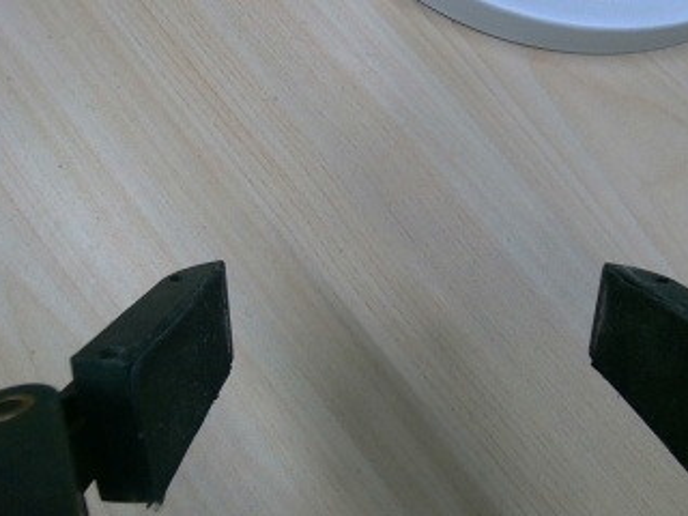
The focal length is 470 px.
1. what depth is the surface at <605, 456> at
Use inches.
It's 5.2 in away.
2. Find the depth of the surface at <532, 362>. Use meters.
Depth: 0.137 m.
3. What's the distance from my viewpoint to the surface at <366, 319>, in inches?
Looks like 5.5 in.
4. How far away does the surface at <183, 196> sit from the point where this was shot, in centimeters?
Maybe 14.7 cm.
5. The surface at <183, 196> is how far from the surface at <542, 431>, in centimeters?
The distance is about 12.9 cm.
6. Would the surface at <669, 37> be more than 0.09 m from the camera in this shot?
yes
